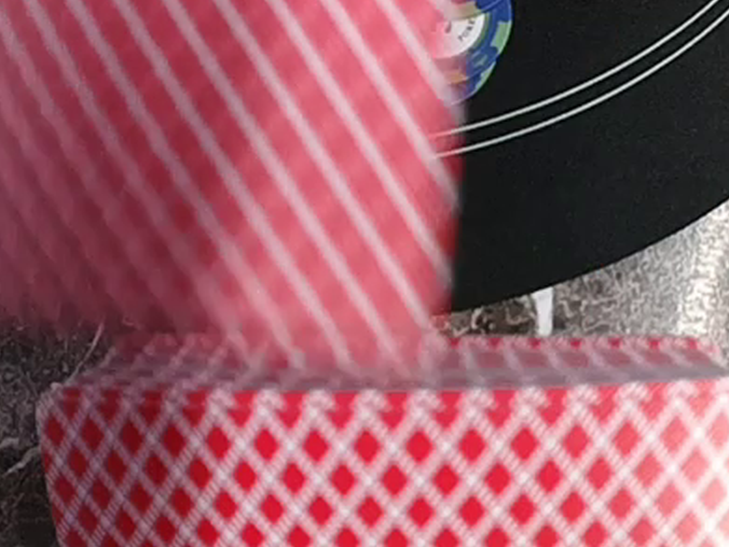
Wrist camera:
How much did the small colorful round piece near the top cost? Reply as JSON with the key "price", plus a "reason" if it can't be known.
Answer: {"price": null, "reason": "The photo can't show what it cost."}
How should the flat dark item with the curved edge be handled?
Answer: Hold it gently by its rim and avoid scraping its surface.
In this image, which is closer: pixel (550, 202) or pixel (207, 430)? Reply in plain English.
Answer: Pixel (207, 430) is nearer.
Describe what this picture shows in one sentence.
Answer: Red and white patterned surfaces, one of them blurry, fill the left and bottom of the view, in front of a black item with a curved edge, thin pale lines and a small colorful round piece, on a mottled grey surface.
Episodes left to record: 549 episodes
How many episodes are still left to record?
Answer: 549 episodes
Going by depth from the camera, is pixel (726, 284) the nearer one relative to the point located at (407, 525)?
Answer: nope
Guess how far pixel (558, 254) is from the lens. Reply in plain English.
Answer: It's about 0.179 m away.
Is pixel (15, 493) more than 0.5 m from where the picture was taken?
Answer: nope
